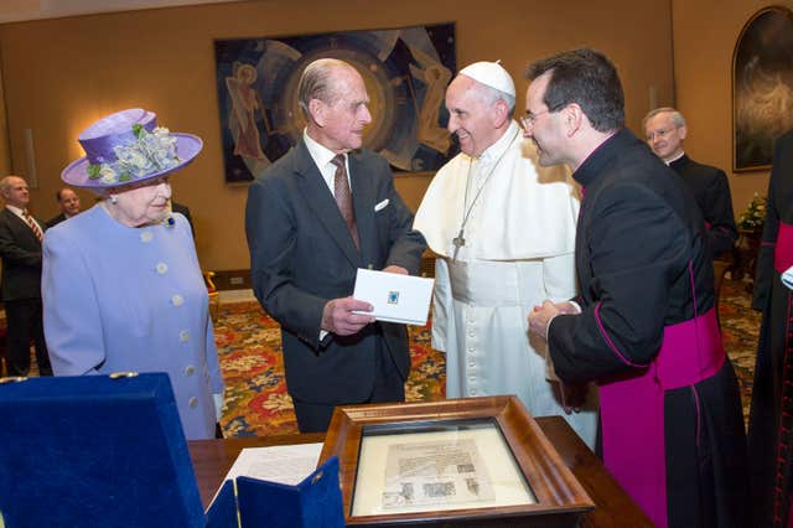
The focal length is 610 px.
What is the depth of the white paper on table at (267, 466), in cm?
144.7
